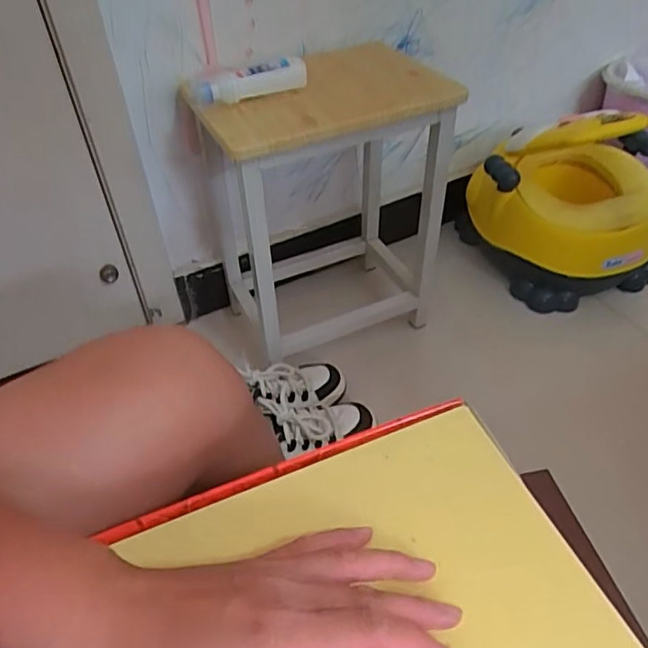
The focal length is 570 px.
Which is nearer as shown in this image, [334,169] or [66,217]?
[66,217]

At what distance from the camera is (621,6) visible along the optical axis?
43.74 inches

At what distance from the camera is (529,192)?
1004 mm

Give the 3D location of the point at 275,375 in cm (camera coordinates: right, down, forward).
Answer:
(-7.7, 8.2, 89.2)

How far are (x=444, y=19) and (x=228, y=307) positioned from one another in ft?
2.070

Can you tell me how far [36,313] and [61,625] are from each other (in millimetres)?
790

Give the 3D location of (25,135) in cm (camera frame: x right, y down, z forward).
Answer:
(-54.9, -34.6, 102.2)

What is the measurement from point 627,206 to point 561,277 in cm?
16.8

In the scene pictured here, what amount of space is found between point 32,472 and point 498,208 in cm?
93.1

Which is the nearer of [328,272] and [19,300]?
[19,300]

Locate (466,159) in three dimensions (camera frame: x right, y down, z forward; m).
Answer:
(0.308, -0.357, 1.233)

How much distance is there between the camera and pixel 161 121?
0.867 meters

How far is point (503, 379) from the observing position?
3.841 feet

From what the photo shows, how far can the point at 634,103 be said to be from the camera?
115.5 centimetres

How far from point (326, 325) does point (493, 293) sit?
0.369 metres

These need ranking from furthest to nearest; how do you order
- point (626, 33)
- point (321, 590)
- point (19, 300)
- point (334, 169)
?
point (626, 33) → point (334, 169) → point (19, 300) → point (321, 590)

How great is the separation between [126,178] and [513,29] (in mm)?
743

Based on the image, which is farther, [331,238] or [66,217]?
[331,238]

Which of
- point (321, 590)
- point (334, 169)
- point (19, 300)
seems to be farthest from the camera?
point (334, 169)

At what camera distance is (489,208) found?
1085 mm

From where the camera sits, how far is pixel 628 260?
1.015 meters

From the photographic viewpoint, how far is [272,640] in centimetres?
22.3

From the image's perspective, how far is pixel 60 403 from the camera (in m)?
0.353
